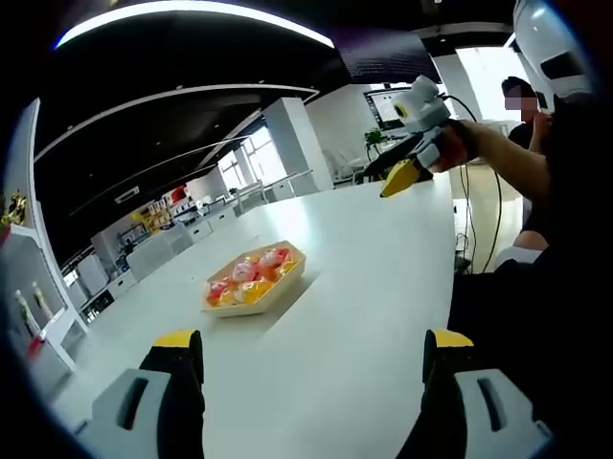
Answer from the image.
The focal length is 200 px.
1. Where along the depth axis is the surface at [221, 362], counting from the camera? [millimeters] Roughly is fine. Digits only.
194
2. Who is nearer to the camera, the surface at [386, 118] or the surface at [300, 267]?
surface at [300, 267]
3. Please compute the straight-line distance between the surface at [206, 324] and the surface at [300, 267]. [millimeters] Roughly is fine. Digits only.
192
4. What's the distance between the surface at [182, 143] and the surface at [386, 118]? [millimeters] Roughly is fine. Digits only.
4719
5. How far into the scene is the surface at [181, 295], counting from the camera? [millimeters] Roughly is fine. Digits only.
423
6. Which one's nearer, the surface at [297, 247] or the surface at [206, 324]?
surface at [206, 324]
